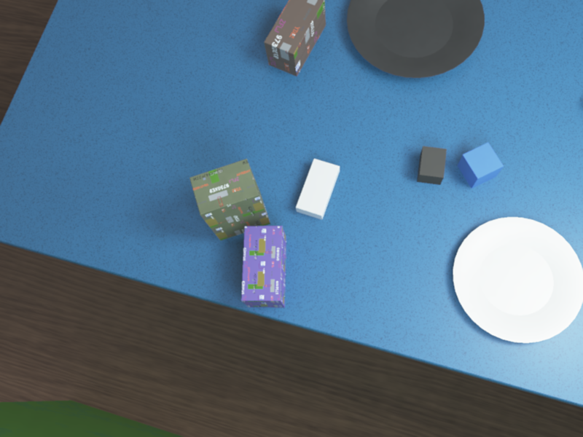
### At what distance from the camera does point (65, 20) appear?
Approximately 1186 mm.

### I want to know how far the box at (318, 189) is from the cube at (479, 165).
Approximately 277 mm.

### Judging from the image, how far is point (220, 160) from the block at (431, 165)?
Approximately 382 mm.

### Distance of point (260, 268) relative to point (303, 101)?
Approximately 352 mm.

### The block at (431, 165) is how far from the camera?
Approximately 992 mm.

